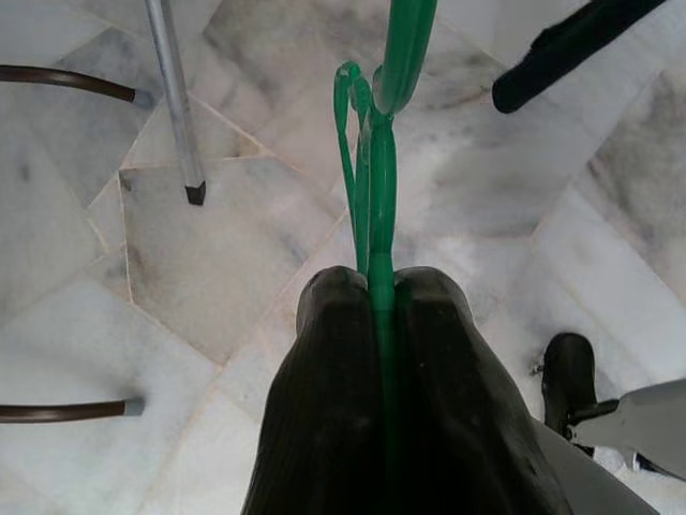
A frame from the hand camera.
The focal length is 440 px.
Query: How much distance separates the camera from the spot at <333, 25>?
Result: Around 704 millimeters.
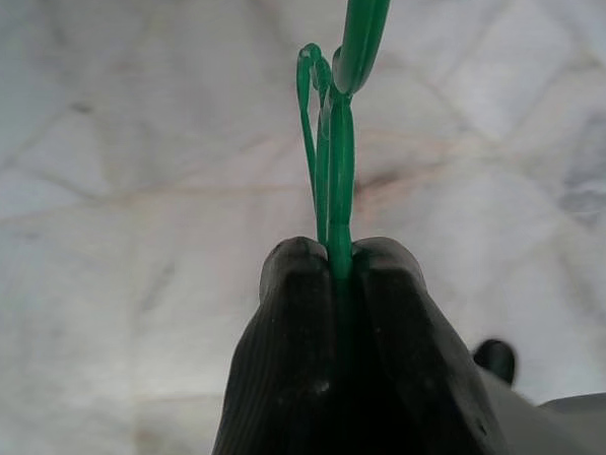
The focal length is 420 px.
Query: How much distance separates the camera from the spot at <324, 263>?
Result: Around 77 millimeters.
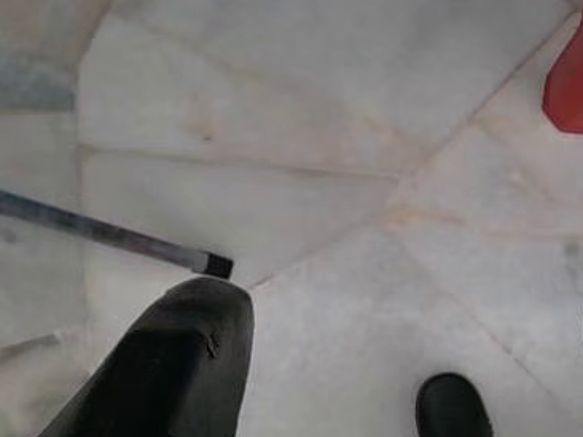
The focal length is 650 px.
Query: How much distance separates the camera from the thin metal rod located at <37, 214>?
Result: Around 531 millimeters.
